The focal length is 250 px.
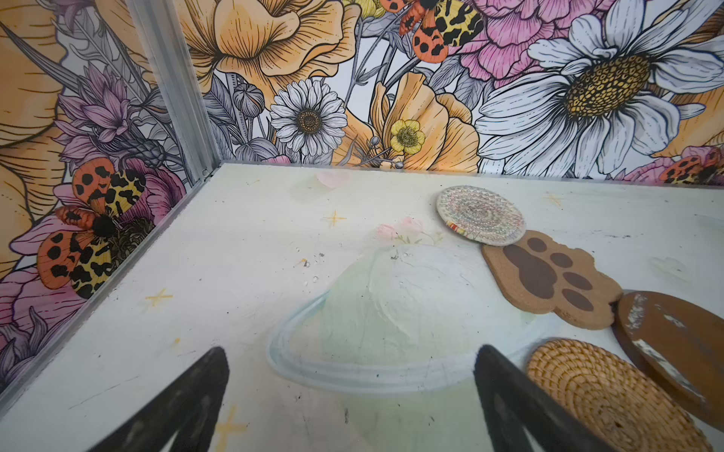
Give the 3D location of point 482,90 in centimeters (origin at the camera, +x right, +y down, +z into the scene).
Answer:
(19.8, -18.1, 38.8)

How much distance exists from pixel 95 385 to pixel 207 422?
0.182 metres

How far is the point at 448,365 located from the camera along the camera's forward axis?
0.201 meters

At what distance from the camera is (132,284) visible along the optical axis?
24.9 centimetres

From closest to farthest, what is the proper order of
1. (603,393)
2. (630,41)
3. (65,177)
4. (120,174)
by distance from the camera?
(603,393) < (65,177) < (120,174) < (630,41)

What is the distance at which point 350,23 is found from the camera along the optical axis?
1.148ft

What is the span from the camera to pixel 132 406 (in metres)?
0.176

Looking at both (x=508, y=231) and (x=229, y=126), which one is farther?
(x=229, y=126)

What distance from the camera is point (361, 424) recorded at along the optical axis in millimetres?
172

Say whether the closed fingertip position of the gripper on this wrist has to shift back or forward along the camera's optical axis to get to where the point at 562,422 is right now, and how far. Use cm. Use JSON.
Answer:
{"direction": "back", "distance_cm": 3.1}

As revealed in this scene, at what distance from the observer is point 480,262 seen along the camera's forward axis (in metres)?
0.283

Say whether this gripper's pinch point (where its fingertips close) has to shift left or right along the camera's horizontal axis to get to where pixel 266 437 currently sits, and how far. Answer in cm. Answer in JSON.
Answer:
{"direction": "left", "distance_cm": 5.6}

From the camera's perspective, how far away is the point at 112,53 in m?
0.300

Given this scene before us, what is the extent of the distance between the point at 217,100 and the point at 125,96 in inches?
4.93

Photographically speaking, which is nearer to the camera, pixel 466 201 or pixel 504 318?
pixel 504 318

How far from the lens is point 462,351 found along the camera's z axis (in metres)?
0.209

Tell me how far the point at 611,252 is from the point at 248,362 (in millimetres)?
407

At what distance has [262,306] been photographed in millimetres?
236

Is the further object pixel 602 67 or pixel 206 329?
pixel 602 67

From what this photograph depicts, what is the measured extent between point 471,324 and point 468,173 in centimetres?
30.7

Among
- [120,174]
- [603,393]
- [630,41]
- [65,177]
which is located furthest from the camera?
[630,41]

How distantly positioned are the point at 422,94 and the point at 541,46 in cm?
16.4

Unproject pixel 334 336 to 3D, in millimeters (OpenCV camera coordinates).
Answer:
(-15, 95, 216)

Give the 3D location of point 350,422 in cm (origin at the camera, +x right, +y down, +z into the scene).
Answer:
(-0.1, 13.0, 17.3)

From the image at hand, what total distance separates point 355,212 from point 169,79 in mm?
331

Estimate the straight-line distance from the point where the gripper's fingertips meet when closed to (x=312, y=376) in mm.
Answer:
120

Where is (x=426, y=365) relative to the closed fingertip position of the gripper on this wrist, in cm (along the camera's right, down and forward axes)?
(5.9, 5.8, 10.7)
